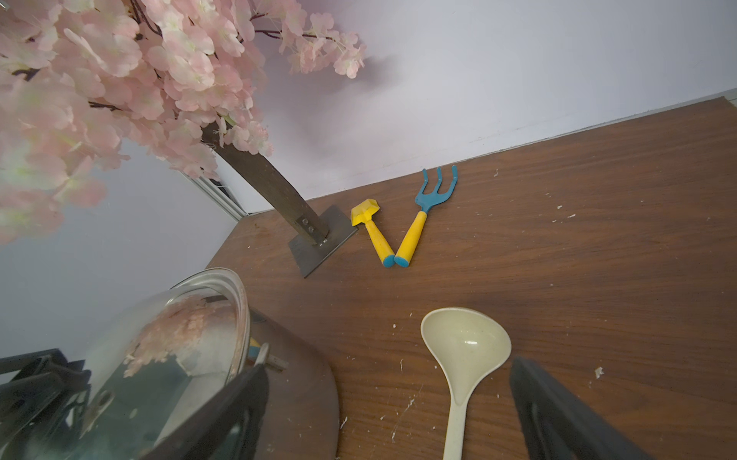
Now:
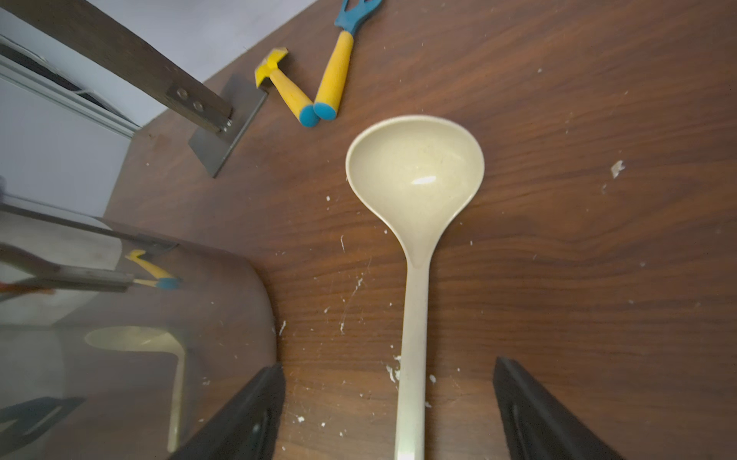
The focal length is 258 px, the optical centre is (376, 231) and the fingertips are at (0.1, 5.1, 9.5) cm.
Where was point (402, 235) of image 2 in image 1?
[450, 377]
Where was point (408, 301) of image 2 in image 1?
[449, 430]
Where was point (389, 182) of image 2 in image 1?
[447, 338]
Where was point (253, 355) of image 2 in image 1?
[315, 438]
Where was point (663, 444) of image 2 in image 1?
out of view
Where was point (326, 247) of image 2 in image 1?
[388, 365]
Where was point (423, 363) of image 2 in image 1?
out of view
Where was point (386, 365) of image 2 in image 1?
out of view
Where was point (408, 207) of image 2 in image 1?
[457, 358]
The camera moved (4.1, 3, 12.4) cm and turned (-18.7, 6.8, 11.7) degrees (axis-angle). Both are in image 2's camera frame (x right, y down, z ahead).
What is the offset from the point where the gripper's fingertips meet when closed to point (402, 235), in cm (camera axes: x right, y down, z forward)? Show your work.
Same point in image 1: (450, 377)
Lens distortion: small, but non-square pixels can throw off triangulation
Depth by eye: about 18.7 cm
Right of the camera = (x - centre x) * depth / focal length = (402 - 376) * 18.7 / 258 = 1.9 cm
Down from the camera = (y - centre y) * depth / focal length = (235 - 231) * 18.7 / 258 = 0.3 cm
From the fingertips = (right, down, depth) - fingertips = (1.9, 0.3, 18.7) - (0.1, 5.1, 9.5) = (1.8, -4.8, 9.2) cm
Would the fingertips close on that exact spot? no
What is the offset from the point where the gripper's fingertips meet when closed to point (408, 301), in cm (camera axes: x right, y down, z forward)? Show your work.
Same point in image 1: (449, 430)
Lens distortion: small, but non-square pixels can throw off triangulation
Depth by eye: about 17.7 cm
Right of the camera: about 2.2 cm
Down from the camera: about 4.5 cm
From the fingertips = (right, down, depth) - fingertips = (2.2, 4.5, 17.7) - (0.1, 5.1, 9.5) = (2.1, -0.6, 8.2) cm
Would the fingertips close on that exact spot? no
